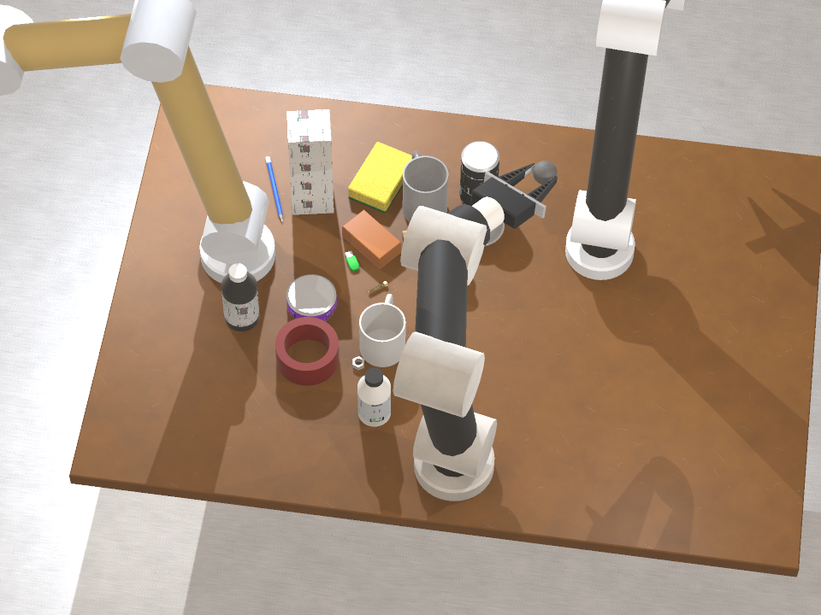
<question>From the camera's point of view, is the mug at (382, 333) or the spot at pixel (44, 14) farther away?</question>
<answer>spot at pixel (44, 14)</answer>
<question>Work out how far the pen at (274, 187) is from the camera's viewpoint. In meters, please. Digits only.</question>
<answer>4.55</answer>
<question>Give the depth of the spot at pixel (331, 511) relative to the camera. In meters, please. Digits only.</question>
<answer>4.22</answer>
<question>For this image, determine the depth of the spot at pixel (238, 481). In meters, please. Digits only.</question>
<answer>4.24</answer>
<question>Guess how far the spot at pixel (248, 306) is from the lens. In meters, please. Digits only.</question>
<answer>4.34</answer>
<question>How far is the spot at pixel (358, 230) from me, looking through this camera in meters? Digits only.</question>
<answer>4.47</answer>
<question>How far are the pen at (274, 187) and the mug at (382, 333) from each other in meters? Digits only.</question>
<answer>0.36</answer>
